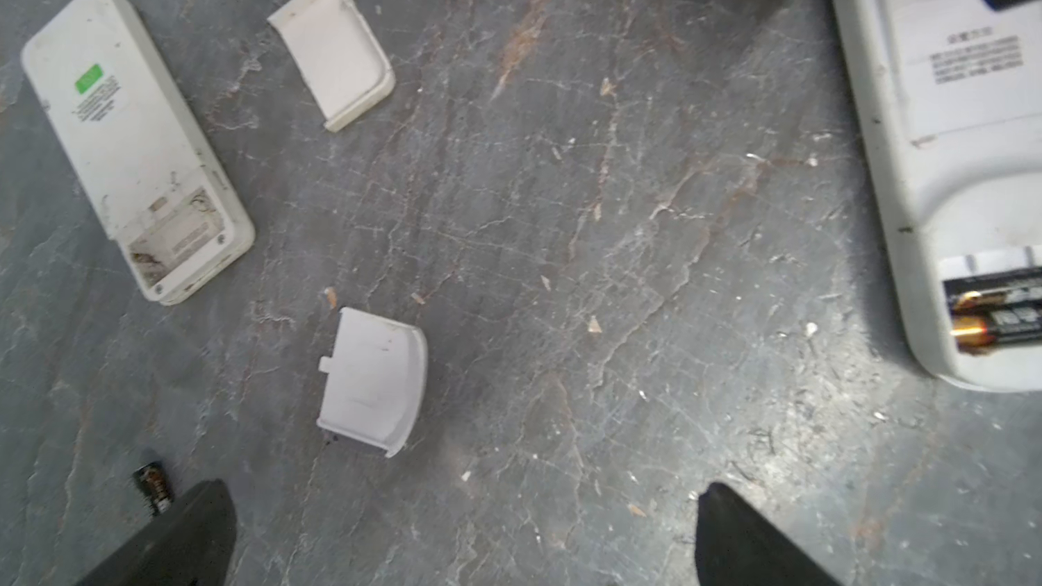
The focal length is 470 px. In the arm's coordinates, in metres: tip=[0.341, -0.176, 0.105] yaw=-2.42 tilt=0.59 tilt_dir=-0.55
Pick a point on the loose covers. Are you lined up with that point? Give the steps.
Loose covers: at (374, 377)
Spot straight below the gripper: (500, 404)
Offset right in the image ≈ -0.052 m
Offset up in the image ≈ 0.010 m
Image right, in the arm's axes = (cos(yaw), sin(yaw)) = (cos(-2.42), sin(-2.42)) = (-0.751, -0.661)
Image up, in the arm's axes = (-sin(yaw), cos(yaw)) = (0.661, -0.751)
Move = offset right × image right + offset up × image up = -0.052 × (-0.751, -0.661) + 0.010 × (0.661, -0.751) = (0.046, 0.027) m
New position = tip + move = (0.341, -0.176) + (0.046, 0.027) = (0.387, -0.149) m
Length of the move = √(0.046² + 0.027²) = 0.053 m
Lined up (within 0.02 m)? 0.053 ≥ 0.02, so no
